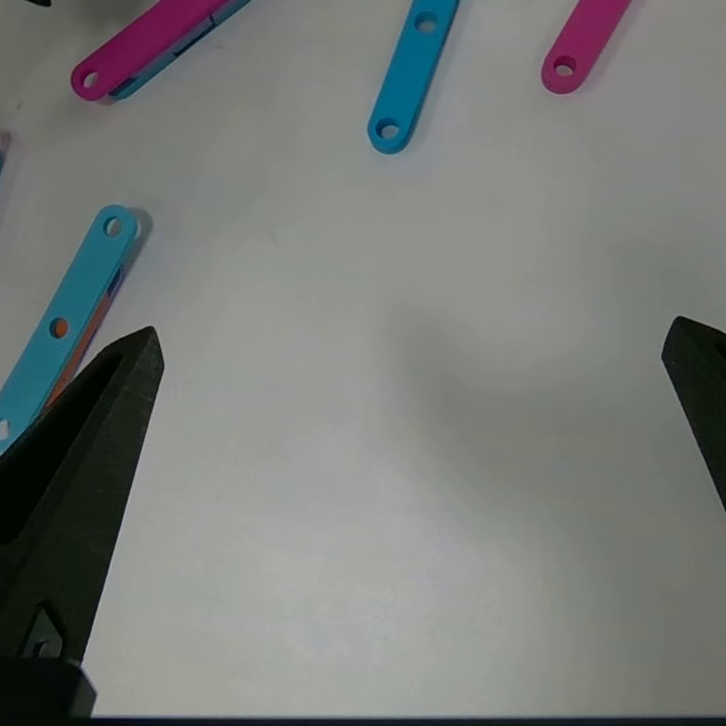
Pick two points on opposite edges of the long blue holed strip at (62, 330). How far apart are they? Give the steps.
Actual size ≈ 2.3 cm
Opposite edges: (40, 318), (87, 344)
Apparent size = sqrt((87 - 40)^2 + (344 - 318)^2) = 54 px
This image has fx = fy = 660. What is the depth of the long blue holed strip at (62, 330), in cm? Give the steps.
Distance from the camera = focal length * actual size / apparent size = 660 * 2.3 / 54 = 28.1 cm
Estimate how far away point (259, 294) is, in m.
0.28
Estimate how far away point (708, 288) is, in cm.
24.9
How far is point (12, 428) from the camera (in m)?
0.28
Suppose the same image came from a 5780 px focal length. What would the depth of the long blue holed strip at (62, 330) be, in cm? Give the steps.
Distance from the camera = focal length * actual size / apparent size = 5780 * 2.3 / 54 = 246.2 cm
